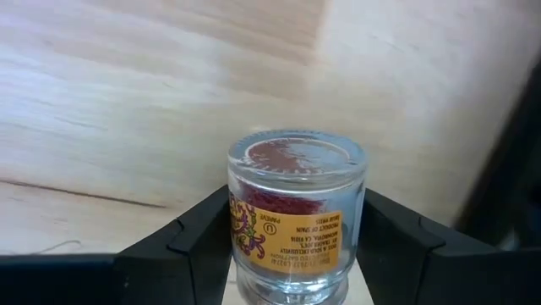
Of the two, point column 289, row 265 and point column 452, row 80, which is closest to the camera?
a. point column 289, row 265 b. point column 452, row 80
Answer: a. point column 289, row 265
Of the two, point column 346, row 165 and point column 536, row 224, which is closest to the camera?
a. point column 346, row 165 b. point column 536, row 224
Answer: a. point column 346, row 165
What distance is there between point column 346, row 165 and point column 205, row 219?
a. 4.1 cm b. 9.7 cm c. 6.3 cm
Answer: a. 4.1 cm
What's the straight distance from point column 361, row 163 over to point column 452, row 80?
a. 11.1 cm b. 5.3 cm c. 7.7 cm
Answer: b. 5.3 cm
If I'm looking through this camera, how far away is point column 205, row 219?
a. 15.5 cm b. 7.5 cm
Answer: b. 7.5 cm
